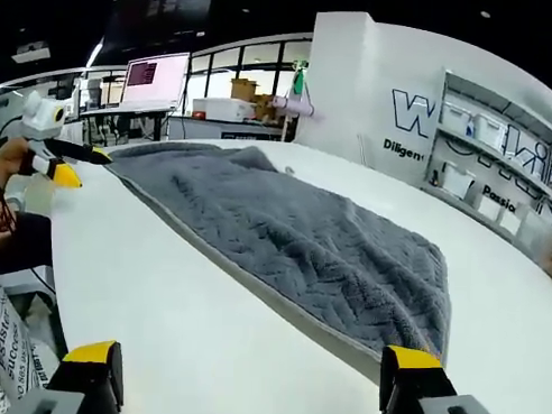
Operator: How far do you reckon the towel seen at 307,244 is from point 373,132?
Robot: 3029 mm
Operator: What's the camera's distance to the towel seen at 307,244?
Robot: 232 mm
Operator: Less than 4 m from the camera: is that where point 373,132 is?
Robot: yes
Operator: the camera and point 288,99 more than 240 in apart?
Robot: no
